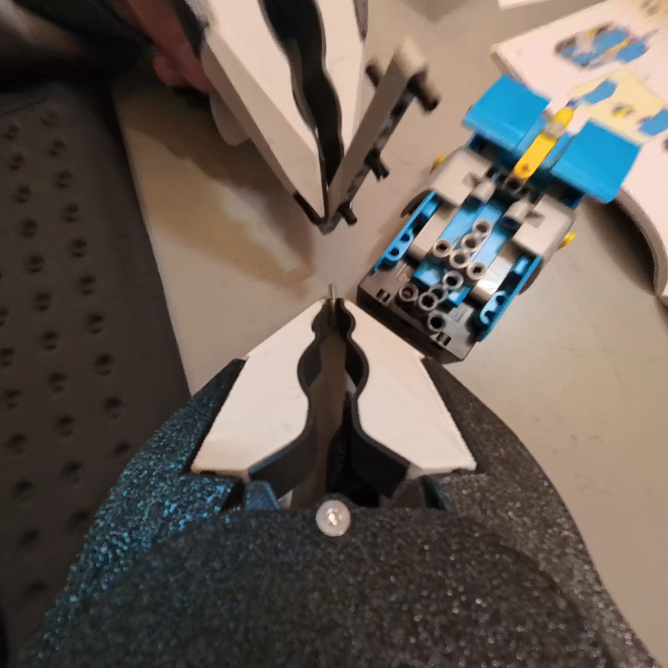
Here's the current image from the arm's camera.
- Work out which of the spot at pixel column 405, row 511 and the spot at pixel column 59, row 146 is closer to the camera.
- The spot at pixel column 405, row 511.
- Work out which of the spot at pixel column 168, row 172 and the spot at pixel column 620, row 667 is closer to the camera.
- The spot at pixel column 620, row 667.
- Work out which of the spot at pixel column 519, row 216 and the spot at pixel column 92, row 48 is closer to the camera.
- The spot at pixel column 519, row 216.
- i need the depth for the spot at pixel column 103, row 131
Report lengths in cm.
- Approximately 17.6 cm.
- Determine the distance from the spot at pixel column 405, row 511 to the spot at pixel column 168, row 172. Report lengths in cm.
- Approximately 22.0 cm.
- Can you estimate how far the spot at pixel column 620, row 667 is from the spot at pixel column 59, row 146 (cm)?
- Approximately 27.5 cm.
